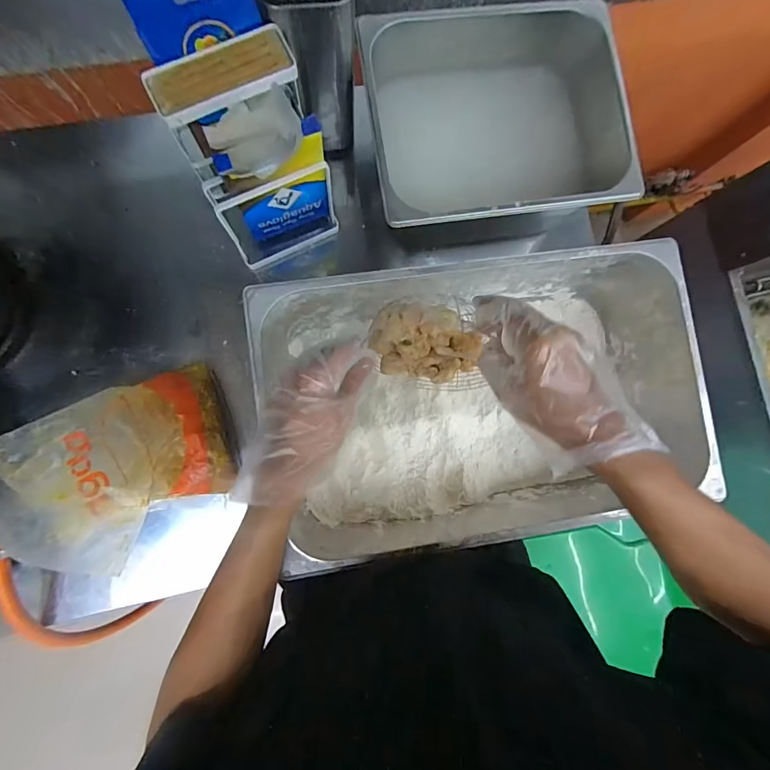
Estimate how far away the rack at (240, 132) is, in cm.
51.0
